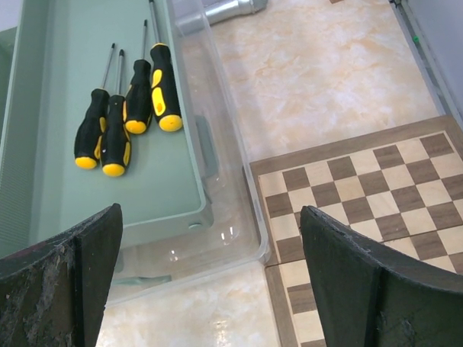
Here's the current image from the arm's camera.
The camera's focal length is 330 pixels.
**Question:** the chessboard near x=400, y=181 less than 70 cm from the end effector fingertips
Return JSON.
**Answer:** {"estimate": true}

